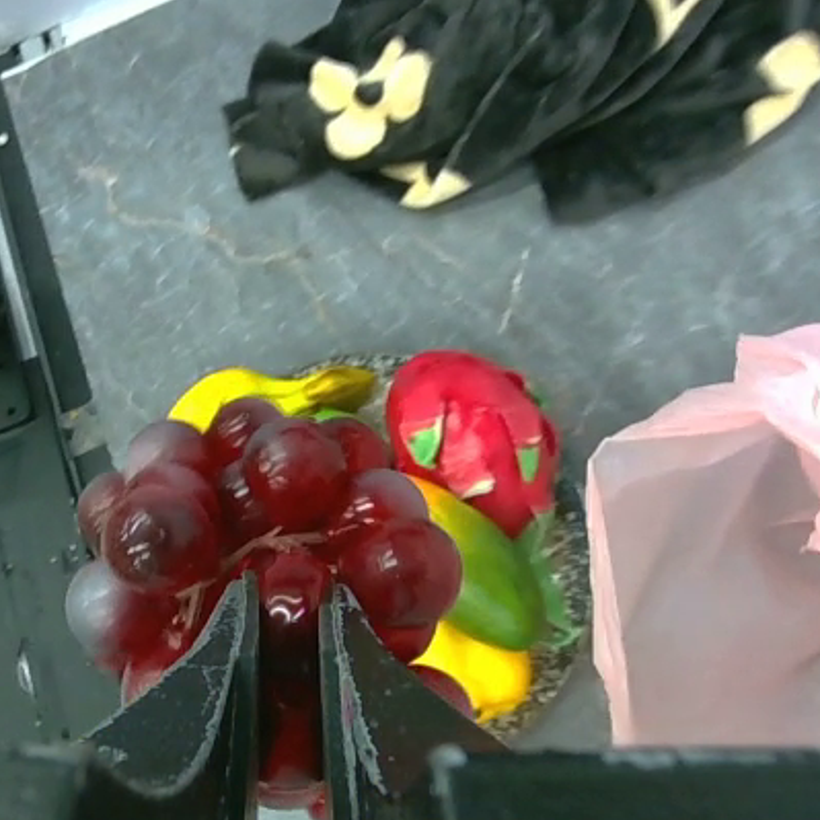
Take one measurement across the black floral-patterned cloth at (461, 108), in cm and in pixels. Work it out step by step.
Actual size ≈ 41.6 cm
Opposite edges: (227, 108), (802, 108)
Size in pixels = 802 − 227 = 575 px
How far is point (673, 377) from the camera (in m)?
0.533
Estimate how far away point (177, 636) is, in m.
0.156
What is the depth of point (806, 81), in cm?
54.0
